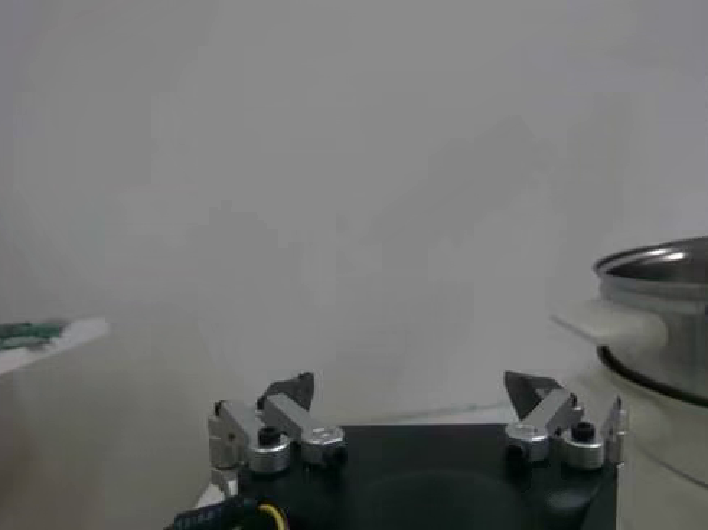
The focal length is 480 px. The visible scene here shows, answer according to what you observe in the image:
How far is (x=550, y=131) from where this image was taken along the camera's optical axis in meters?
0.61

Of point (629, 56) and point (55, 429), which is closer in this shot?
point (629, 56)

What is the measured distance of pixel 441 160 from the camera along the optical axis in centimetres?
62.6

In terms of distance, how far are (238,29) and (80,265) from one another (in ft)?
1.27

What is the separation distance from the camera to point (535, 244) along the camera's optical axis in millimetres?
631

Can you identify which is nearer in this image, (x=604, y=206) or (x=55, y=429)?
(x=604, y=206)

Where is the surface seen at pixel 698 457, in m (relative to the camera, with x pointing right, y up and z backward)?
(0.209, -0.117, -0.270)

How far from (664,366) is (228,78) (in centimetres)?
58.9

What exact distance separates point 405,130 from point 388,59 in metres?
0.09

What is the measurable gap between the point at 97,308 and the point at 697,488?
711 mm

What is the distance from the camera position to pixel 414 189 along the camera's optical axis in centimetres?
63.4

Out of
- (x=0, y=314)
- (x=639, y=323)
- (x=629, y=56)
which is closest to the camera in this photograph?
(x=639, y=323)

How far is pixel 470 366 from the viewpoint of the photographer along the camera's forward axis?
66.2 centimetres

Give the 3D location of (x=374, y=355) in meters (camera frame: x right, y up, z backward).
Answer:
(0.029, -0.127, -0.669)

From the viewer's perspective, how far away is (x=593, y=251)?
0.63 meters

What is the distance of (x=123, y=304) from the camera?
686 millimetres

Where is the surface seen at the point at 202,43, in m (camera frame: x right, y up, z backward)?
(-0.196, 0.288, -0.631)

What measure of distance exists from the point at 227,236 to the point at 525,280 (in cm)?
41.4

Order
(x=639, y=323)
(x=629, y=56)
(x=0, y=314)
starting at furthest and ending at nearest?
(x=0, y=314)
(x=629, y=56)
(x=639, y=323)

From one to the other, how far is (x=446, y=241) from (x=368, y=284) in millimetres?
122

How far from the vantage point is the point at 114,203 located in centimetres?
66.7

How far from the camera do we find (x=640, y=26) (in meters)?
0.58

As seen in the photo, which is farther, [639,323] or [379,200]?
[379,200]
